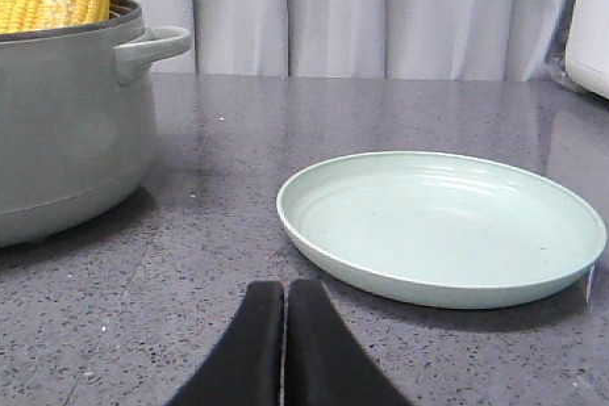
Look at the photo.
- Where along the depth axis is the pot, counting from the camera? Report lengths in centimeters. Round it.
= 36
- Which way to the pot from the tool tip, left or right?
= left
